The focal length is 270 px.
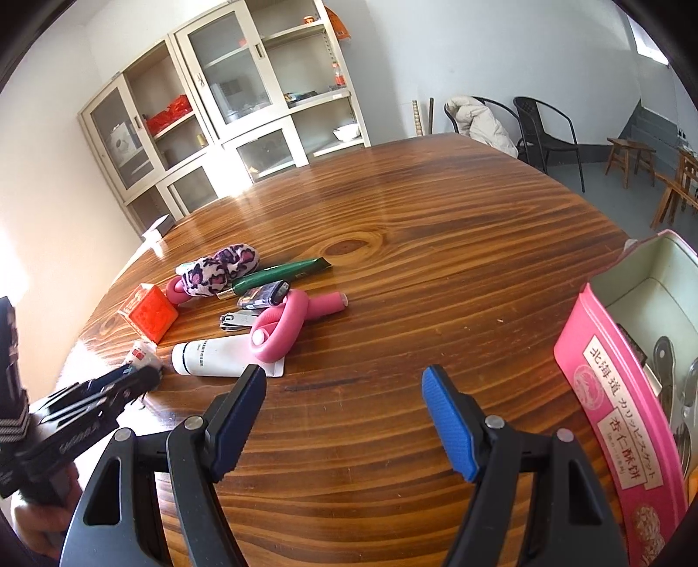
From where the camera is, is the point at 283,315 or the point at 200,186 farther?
the point at 200,186

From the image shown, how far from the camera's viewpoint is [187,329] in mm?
265

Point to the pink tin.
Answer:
(628,392)

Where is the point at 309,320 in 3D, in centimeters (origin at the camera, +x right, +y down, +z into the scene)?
(-2.7, 1.8, 21.9)

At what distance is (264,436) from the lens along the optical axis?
155mm

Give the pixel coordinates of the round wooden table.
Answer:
[436,217]

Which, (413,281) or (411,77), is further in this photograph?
(411,77)

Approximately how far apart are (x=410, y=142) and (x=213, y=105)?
1254 millimetres

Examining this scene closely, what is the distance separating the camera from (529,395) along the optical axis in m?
0.12

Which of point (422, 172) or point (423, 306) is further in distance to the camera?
point (422, 172)

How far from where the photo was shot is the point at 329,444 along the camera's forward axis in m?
0.14

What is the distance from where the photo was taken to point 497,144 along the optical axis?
1267mm

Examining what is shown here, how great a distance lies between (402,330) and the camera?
0.19m

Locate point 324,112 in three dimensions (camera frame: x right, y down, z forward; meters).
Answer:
(-0.123, -1.226, 1.458)

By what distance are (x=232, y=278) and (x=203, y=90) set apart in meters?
1.51

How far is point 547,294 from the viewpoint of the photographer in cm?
16.3

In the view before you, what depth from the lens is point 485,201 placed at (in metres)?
0.28

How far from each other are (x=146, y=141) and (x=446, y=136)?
5.540 feet

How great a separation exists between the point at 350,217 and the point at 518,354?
0.826 ft
